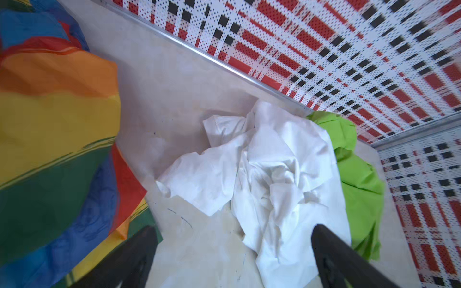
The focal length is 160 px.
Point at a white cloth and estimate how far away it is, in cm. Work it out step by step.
Location: (268, 164)
Edge pixels: (239, 223), (324, 130)
Span in the image = √((324 - 239)² + (223 - 130)²) = 126 px
Real span ≈ 21.8 cm
Distance = focal length × real span / span in the image = 160 × 21.8 / 126 = 27.7 cm
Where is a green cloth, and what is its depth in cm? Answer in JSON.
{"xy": [362, 183], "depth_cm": 30.3}
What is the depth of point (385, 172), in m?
0.67
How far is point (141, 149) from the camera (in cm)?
26.1
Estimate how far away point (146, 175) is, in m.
0.25
